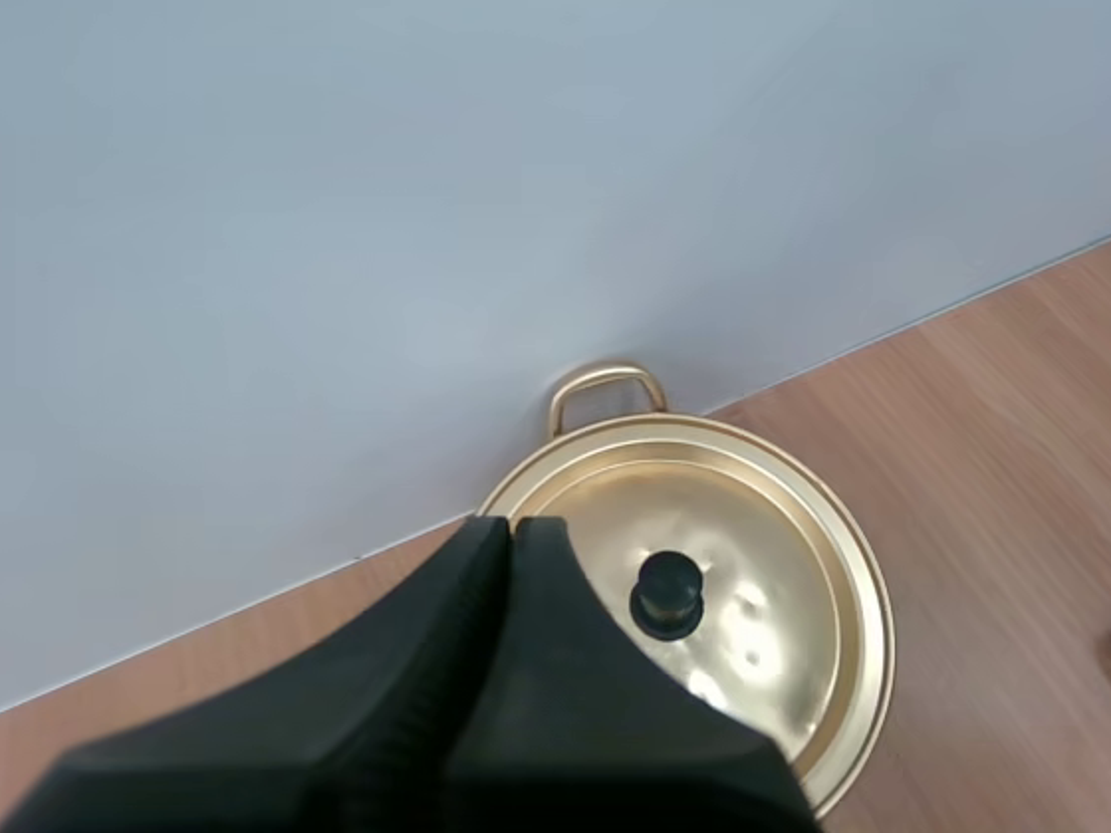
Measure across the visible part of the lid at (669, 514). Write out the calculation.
Real size ≈ 17.4 cm
Opposite edges: (550, 407), (885, 708)
Size in pixels = √((885 − 550)² + (708 − 407)²) = 450 px
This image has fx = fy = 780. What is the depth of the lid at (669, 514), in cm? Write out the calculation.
Distance = focal length × real size ÷ size in pixels = 780 × 17.4 ÷ 450 = 30.2 cm
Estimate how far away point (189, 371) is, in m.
0.24
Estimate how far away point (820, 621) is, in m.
0.29
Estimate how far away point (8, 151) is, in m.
0.17
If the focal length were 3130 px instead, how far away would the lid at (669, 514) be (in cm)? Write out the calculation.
Distance = focal length × real size ÷ size in pixels = 3130 × 17.4 ÷ 450 = 121.0 cm
